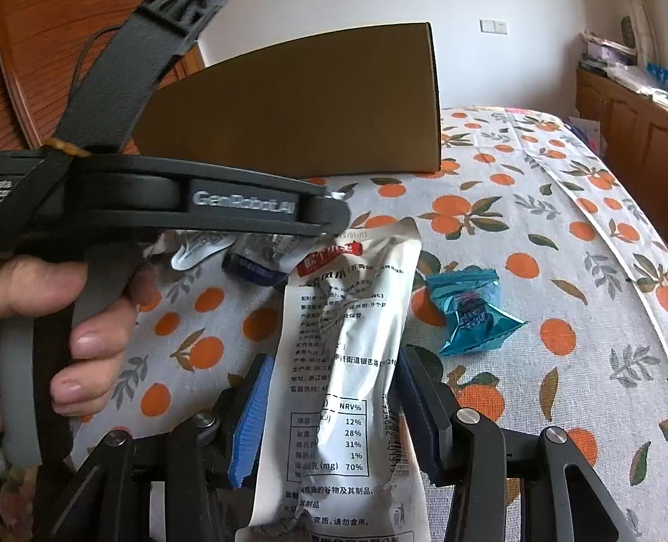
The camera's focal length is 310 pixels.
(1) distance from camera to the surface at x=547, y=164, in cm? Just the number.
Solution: 22.2
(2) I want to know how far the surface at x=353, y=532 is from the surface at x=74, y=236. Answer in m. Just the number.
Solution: 0.114
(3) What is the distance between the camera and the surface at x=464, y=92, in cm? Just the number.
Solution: 162.5
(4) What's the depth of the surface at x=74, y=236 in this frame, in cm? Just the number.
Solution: 6.2
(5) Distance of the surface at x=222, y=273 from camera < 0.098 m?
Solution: no
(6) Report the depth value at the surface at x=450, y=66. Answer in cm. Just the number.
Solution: 151.8
